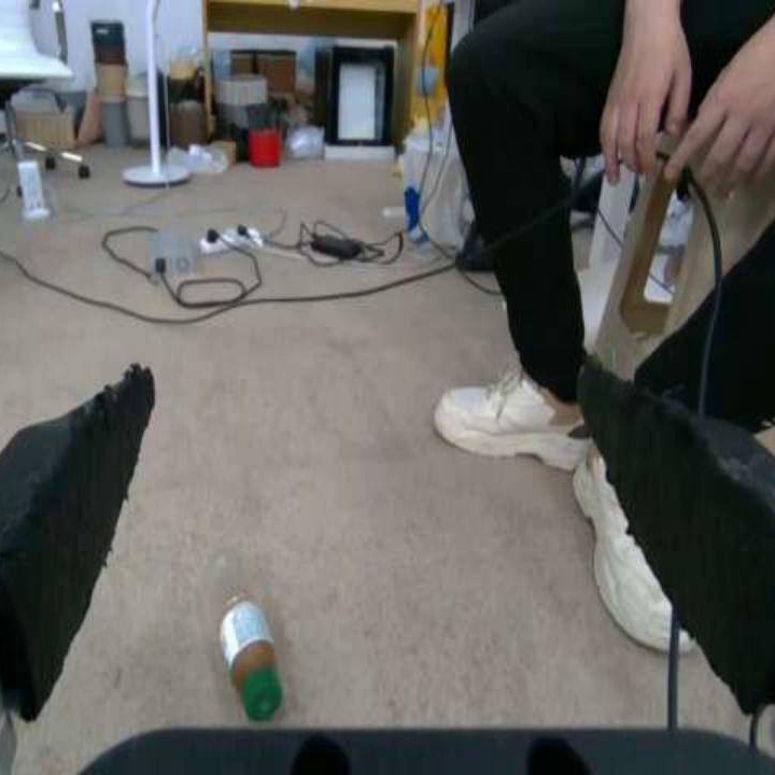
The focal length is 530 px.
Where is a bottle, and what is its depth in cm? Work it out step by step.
Pixel: (249, 649)
Endpoints: (221, 643), (268, 629)
Size in the image = sqrt((268 - 221)^2 + (643 - 629)^2) = 49 px
True size: about 5.0 cm
Distance = focal length * true size / size in the image = 530 * 5.0 / 49 = 54.1 cm
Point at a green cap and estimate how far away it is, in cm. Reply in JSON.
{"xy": [263, 692], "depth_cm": 50.2}
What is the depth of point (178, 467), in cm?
84.8
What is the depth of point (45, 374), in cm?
107.2
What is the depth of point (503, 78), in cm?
72.1
